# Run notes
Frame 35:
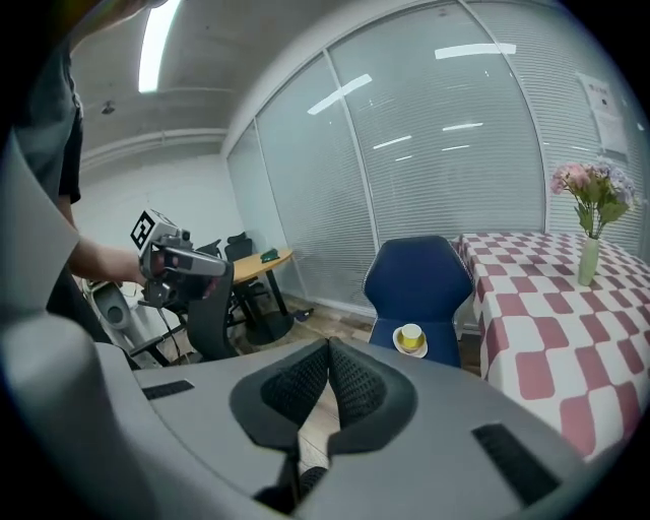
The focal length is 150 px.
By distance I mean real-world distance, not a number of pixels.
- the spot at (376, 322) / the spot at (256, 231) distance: 2.08 m
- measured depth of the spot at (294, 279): 2.03 m
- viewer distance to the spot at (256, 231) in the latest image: 2.16 m
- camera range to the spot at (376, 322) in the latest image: 0.76 m
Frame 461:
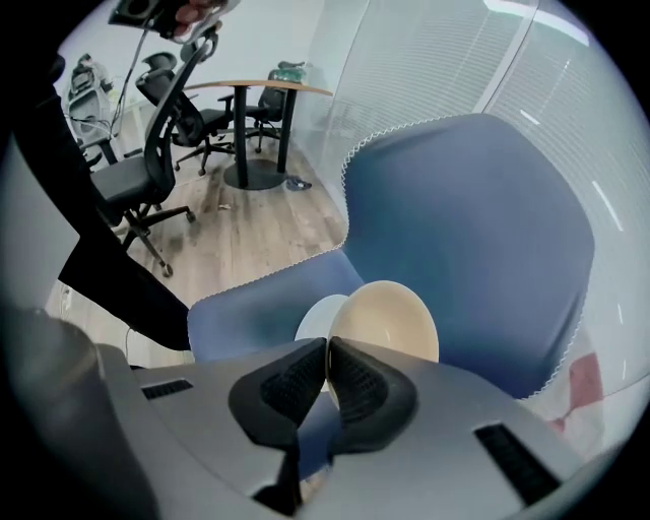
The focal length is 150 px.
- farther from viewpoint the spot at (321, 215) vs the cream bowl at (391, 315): the spot at (321, 215)
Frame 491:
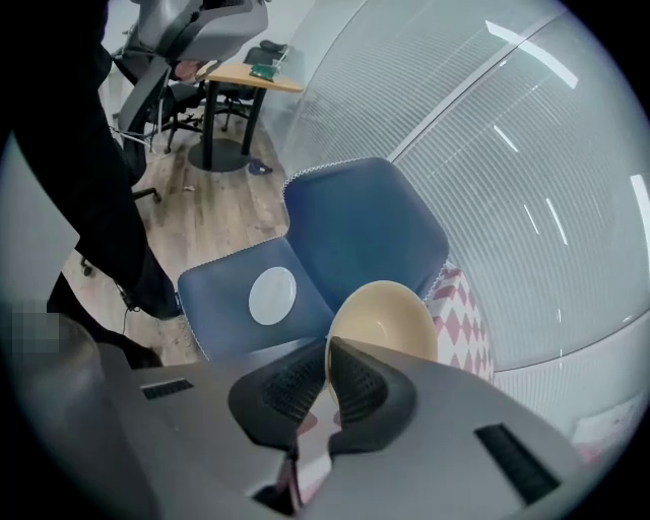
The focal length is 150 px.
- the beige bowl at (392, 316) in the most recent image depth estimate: 0.14 m
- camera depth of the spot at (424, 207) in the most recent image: 0.29 m
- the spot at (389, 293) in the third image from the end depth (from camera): 0.70 m
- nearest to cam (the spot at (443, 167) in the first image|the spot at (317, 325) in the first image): the spot at (443, 167) in the first image
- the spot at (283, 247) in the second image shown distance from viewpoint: 0.91 m
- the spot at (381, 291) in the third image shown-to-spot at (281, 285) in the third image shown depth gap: 0.33 m
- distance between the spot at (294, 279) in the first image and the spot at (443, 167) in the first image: 1.92 m
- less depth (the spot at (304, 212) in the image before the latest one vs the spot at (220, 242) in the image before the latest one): the spot at (220, 242) in the image before the latest one
